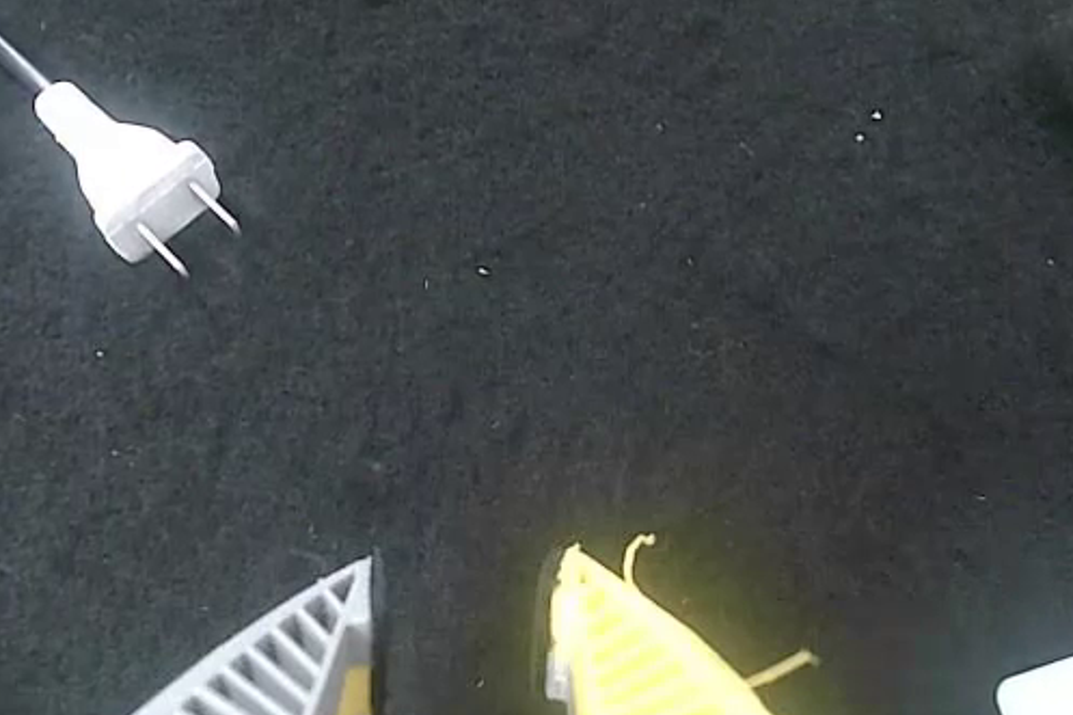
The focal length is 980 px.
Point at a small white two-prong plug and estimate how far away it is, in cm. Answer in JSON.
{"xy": [147, 182], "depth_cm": 18.9}
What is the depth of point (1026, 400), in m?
0.190
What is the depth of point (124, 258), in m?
0.198
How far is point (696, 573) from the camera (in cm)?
17.6
